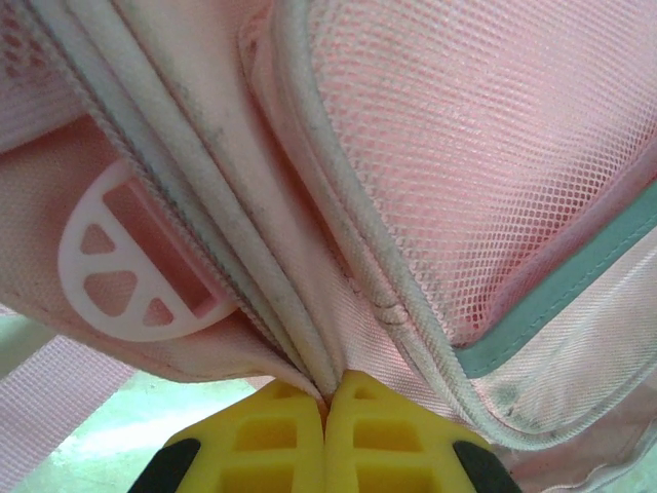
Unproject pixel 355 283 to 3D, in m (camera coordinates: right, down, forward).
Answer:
(0.007, 0.007, 0.088)

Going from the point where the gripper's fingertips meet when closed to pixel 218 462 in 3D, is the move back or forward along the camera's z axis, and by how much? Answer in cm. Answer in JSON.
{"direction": "back", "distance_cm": 3.5}

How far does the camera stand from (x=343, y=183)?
0.074 meters

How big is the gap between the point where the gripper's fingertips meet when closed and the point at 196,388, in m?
0.082

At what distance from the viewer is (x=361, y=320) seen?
0.093 metres

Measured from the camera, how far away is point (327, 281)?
0.085 m

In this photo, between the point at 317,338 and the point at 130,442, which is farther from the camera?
the point at 130,442

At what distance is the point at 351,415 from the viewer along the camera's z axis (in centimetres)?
7.2

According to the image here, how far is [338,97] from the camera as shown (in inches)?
2.83

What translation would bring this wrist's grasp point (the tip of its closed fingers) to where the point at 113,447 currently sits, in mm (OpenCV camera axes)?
(-76, 37, 51)

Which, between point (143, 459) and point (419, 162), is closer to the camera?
point (419, 162)

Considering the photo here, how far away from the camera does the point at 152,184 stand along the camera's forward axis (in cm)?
6.6

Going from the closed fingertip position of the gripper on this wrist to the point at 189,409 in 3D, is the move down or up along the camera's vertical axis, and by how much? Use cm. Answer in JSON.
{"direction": "down", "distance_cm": 2.8}

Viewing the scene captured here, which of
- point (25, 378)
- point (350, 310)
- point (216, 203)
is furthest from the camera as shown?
point (25, 378)

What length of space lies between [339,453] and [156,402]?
0.370 feet

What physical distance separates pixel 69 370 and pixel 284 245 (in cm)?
10.3

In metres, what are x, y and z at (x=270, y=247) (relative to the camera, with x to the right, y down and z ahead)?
(-0.009, -0.001, 0.073)

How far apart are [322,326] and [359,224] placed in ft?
0.070

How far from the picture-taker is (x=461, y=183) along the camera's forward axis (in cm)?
9.3

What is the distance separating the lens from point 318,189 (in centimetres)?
7.5

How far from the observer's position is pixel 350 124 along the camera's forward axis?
0.075 meters

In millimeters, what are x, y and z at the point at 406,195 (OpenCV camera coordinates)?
(18, -11, 85)

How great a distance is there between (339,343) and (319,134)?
0.143ft

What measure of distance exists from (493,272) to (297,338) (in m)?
0.058

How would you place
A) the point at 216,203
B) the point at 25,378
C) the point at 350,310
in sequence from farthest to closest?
the point at 25,378 > the point at 350,310 > the point at 216,203

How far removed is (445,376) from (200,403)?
104mm

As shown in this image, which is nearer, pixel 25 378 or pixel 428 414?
pixel 428 414
